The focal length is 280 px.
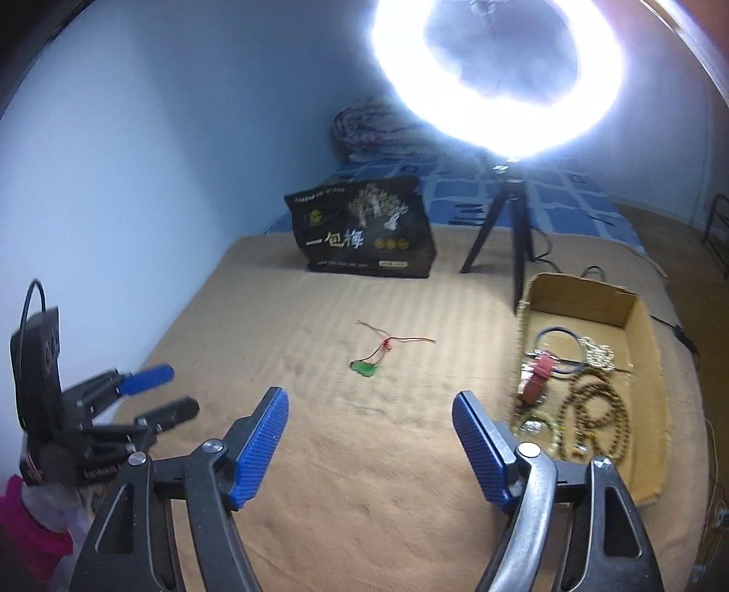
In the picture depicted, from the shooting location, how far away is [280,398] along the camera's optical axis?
106mm

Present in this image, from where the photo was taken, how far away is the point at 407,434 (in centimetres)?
27.1

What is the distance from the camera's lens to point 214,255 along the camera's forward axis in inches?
24.83

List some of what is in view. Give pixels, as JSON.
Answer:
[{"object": "dark bangle", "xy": [557, 351]}, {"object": "cardboard box", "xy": [638, 364]}]

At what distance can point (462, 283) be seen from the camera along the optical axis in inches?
16.08

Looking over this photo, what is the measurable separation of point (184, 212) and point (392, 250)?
498 millimetres

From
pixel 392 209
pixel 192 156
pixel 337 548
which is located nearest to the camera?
pixel 337 548

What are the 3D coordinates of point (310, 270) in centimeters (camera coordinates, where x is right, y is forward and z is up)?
(-10.8, 52.6, 8.9)

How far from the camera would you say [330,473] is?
0.258 metres

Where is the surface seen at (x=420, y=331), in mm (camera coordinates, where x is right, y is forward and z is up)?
(71, 364, -20)

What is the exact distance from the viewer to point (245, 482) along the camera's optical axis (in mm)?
67

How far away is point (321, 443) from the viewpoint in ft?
0.935

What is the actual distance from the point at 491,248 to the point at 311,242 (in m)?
0.319

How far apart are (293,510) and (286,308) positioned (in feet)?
1.049

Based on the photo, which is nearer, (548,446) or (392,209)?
(548,446)

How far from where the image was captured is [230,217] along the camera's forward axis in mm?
655

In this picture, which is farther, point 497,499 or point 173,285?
point 173,285

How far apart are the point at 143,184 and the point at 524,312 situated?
2.367 feet
